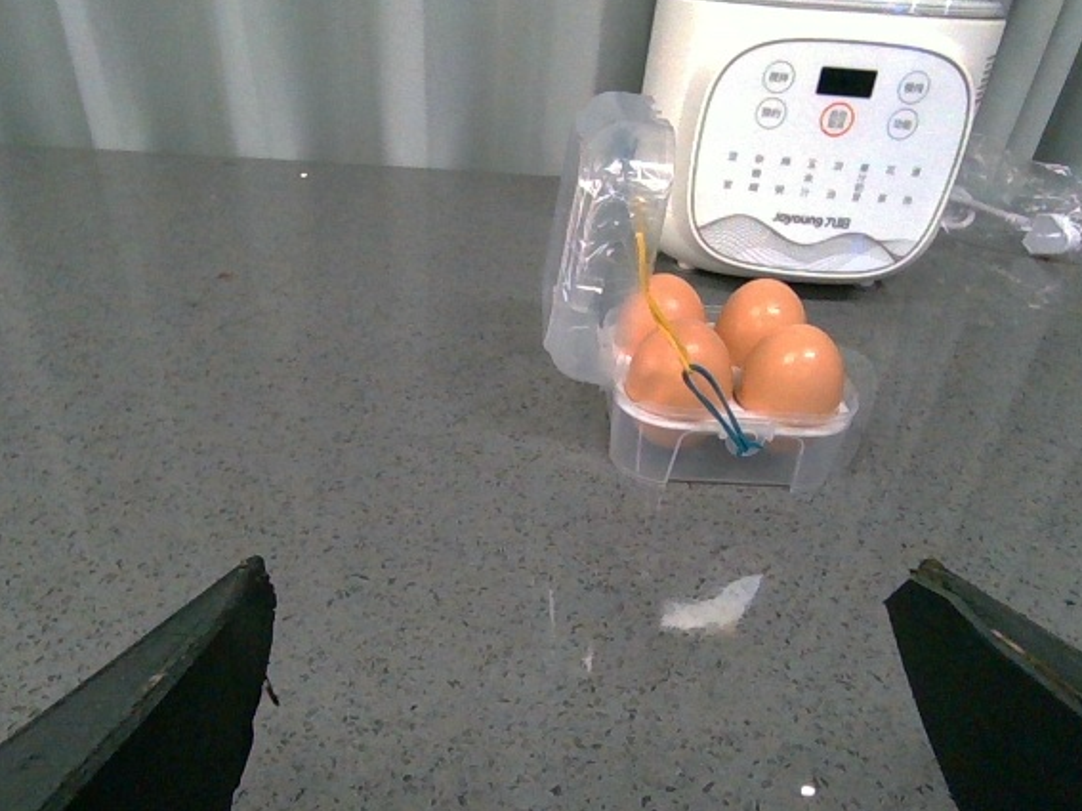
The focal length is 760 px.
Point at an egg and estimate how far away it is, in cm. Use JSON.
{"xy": [792, 376], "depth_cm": 30.0}
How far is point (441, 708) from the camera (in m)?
0.221
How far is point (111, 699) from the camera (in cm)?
7.2
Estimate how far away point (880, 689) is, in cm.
23.5
